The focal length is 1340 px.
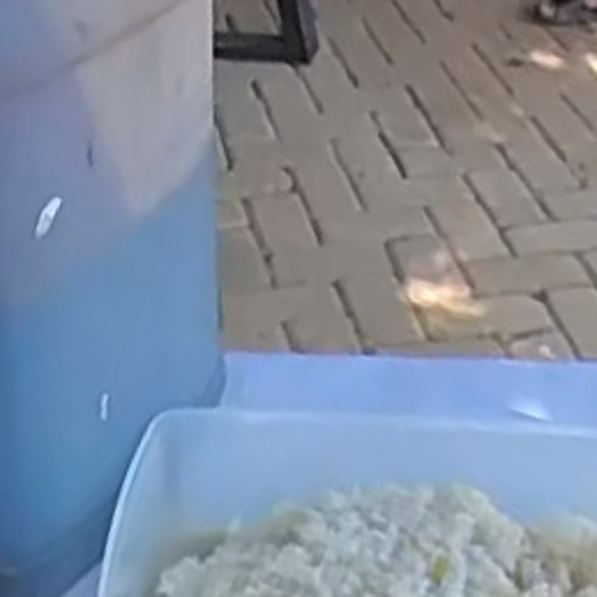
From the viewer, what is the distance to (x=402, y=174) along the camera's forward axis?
2.54 meters

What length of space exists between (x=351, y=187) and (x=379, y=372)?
6.105 ft

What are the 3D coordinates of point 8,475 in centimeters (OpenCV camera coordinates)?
(-10.5, 6.4, 48.9)

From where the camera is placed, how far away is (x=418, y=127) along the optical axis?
2.74 meters

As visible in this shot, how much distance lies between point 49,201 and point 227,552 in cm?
17.3

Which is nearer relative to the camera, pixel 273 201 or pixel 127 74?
pixel 127 74

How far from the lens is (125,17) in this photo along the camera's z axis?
1.490 feet

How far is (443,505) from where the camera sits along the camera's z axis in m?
0.54

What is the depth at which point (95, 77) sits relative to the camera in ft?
1.47

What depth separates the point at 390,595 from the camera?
506 millimetres

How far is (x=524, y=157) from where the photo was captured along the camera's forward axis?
2584 millimetres

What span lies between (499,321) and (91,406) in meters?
1.67

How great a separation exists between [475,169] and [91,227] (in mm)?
2127

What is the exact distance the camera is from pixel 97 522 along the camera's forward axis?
20.38 inches

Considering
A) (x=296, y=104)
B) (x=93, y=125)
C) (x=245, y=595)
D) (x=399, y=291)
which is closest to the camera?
(x=93, y=125)

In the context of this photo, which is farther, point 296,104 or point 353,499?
point 296,104

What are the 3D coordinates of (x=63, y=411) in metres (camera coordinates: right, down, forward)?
(-0.086, 0.041, 0.491)

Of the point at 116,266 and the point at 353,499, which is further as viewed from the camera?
the point at 353,499

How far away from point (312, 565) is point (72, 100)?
0.667 feet

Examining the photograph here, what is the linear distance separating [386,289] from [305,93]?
0.78 m

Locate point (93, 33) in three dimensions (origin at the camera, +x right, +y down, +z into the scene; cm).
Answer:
(-6.8, -8.8, 44.0)

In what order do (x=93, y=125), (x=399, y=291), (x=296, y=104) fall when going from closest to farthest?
(x=93, y=125) < (x=399, y=291) < (x=296, y=104)

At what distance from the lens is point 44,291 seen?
0.46m
